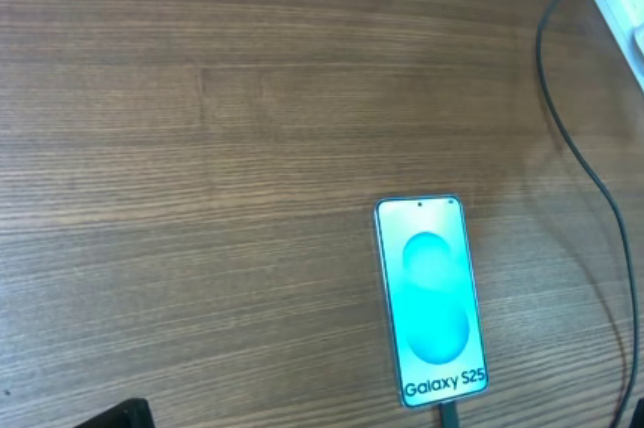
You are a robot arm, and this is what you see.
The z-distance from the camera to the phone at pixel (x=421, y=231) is 35 centimetres.
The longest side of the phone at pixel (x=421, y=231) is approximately 14 centimetres.
